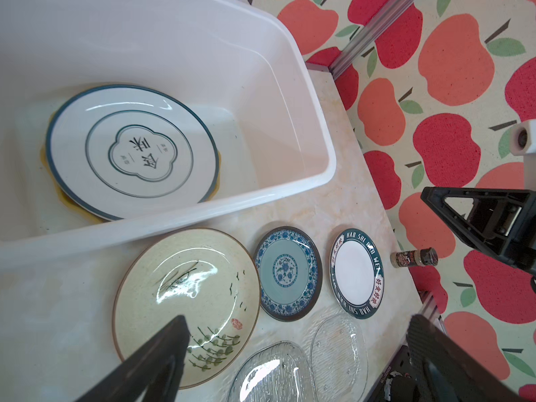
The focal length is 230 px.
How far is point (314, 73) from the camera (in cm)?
63.8
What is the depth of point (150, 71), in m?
0.302
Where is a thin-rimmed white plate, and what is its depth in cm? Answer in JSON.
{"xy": [133, 156], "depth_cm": 29.3}
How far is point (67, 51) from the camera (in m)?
0.237
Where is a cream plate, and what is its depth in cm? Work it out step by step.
Position in the image: (193, 277)
Edges: (125, 274), (251, 333)
Size in pixels = √((251 − 125)² + (333 − 274)²) = 139 px
Actual size ≈ 17.4 cm
Depth = focal length × actual size / size in pixels = 230 × 17.4 / 139 = 28.8 cm
